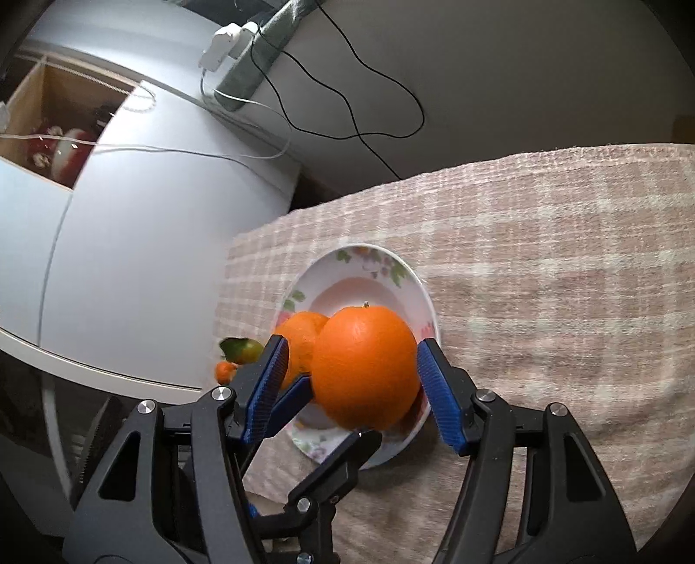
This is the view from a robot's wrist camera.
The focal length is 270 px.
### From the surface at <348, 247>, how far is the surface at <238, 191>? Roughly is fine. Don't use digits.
forty-seven centimetres

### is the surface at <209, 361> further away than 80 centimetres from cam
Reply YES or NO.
NO

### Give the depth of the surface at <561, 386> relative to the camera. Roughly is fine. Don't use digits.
eleven centimetres

